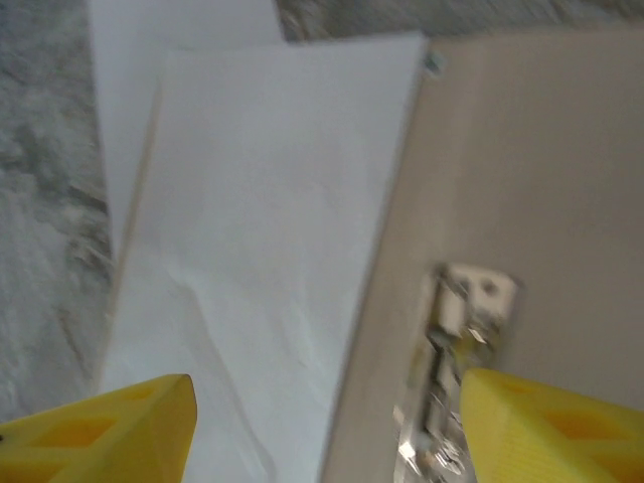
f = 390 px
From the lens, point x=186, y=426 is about 8.9 centimetres away.
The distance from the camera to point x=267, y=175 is 24.5 centimetres.
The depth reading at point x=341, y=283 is 20.9 centimetres.
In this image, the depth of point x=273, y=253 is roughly 23.6 centimetres.
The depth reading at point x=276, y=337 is 22.9 centimetres.
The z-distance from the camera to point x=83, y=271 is 35.5 centimetres.
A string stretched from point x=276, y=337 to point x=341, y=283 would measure 5.4 centimetres.
